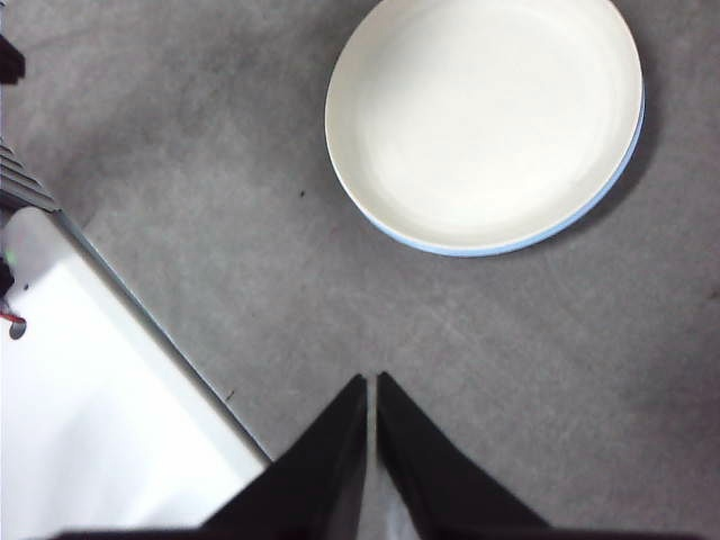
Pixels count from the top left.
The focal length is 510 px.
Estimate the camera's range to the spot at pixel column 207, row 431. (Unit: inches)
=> 14 inches.
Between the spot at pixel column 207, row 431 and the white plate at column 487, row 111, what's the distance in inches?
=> 12 inches.
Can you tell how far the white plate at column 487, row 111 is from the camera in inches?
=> 14 inches.
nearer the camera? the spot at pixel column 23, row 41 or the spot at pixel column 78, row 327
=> The spot at pixel column 78, row 327.
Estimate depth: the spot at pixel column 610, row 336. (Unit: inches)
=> 12 inches.
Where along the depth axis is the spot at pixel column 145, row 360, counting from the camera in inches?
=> 15 inches.
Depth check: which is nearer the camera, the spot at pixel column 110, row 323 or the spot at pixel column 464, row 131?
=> The spot at pixel column 464, row 131.
